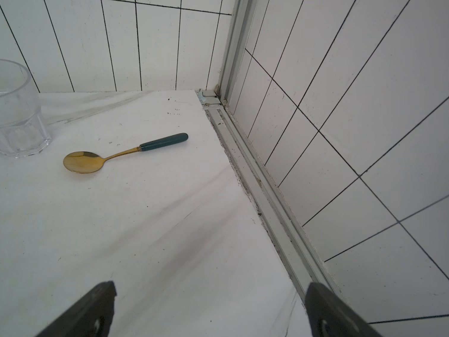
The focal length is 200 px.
Q1. What is the depth gap between the gripper fingertips and the gold spoon at (82,162), along the approach direction only in inches? Tell me briefly.
A1. Close to 7.8 inches.

Q2. What lateral correction lines the TCP up with the gold spoon at (82,162) in inches? Tell me briefly.
A2. 7.3 inches left, roughly.

